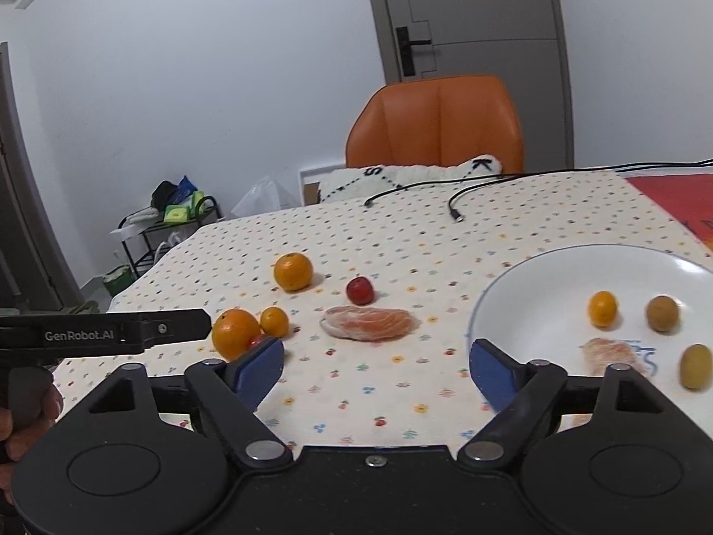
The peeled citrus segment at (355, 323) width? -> 25 mm.
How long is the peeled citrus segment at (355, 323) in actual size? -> 74 mm.
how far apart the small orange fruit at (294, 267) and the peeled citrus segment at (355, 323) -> 111 mm.
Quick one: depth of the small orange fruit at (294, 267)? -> 356 mm.
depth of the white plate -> 247 mm.
